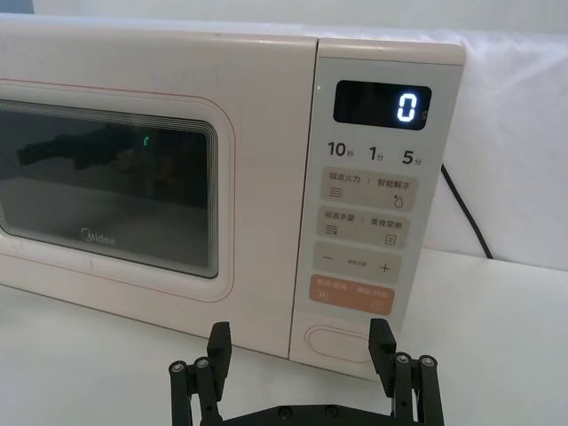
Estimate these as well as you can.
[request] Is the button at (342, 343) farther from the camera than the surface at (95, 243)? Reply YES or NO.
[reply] NO
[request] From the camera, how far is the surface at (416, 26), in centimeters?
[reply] Estimated at 49.6 centimeters.
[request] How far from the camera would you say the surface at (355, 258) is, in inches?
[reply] About 9.4 inches from the camera.
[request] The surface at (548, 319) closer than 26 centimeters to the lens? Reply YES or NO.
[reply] NO
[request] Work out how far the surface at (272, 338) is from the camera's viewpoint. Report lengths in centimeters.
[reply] Roughly 28.4 centimeters from the viewpoint.
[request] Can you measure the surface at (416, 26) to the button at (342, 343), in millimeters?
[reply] I'd say 459 millimeters.
